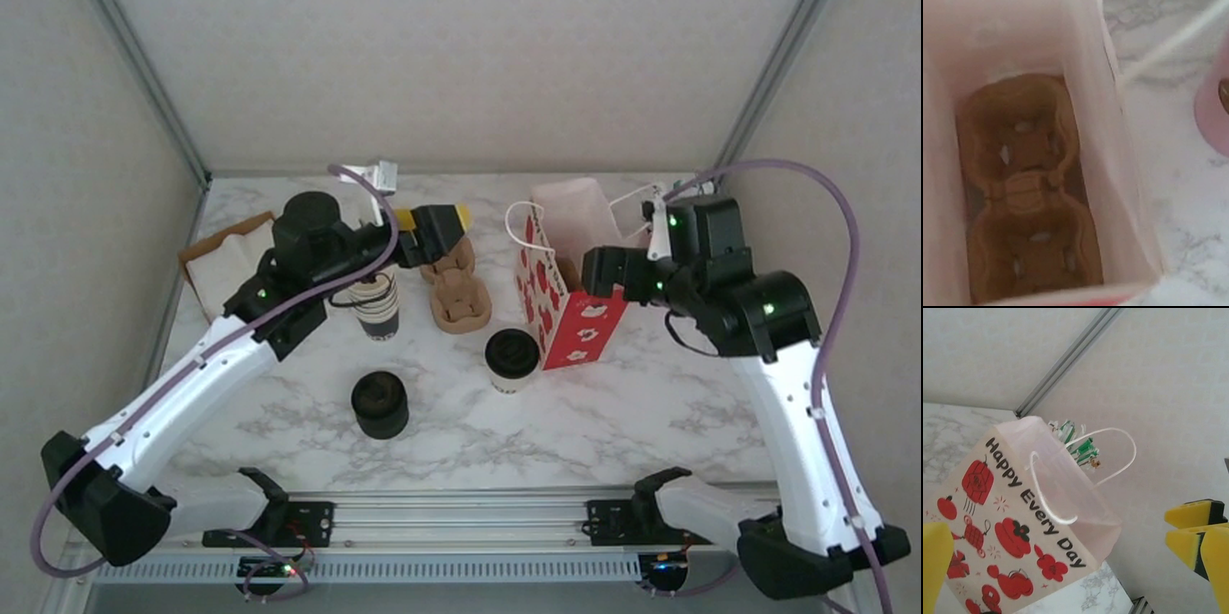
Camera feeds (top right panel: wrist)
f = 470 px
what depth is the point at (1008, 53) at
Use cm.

39.3 centimeters

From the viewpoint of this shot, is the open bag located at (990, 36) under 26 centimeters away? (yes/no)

no

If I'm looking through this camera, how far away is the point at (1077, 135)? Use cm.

40.5 centimeters

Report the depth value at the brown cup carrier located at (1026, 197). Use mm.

394 millimeters

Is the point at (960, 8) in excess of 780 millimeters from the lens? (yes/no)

no

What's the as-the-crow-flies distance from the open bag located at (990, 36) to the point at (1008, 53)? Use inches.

1.3 inches

